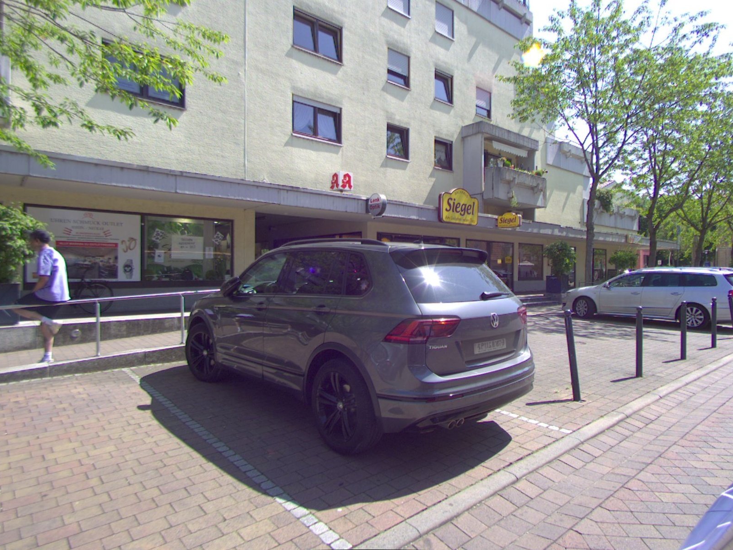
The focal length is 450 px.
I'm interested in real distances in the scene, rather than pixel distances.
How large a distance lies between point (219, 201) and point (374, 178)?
636cm

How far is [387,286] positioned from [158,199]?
977cm

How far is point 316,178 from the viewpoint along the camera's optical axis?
1478 centimetres

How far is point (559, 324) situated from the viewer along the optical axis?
452 inches

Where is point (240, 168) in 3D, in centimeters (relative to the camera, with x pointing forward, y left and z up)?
(1310, 363, 295)

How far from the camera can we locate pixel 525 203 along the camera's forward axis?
67.3 feet

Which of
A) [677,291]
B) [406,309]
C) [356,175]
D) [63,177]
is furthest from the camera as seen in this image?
[356,175]

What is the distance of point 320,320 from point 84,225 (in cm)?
949

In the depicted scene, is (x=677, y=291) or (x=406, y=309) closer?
(x=406, y=309)

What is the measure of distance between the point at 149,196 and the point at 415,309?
969 centimetres

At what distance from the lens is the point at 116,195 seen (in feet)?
35.5

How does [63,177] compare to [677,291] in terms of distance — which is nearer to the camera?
[63,177]

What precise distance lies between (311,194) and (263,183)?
4.71ft

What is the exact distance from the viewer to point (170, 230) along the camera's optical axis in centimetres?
1252

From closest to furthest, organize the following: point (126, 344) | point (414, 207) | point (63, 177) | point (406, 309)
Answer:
point (406, 309) < point (126, 344) < point (63, 177) < point (414, 207)

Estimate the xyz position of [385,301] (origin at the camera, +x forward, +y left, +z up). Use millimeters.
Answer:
(3266, -136, -183)

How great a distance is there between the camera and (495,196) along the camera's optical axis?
18455 mm

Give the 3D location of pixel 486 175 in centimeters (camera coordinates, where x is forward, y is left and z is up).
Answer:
(1877, -499, 399)

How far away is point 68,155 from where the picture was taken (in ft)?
28.4

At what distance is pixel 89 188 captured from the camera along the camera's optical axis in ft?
32.6

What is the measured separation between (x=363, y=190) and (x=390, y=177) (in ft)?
4.59

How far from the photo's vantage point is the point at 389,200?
45.7ft

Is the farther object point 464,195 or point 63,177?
point 464,195
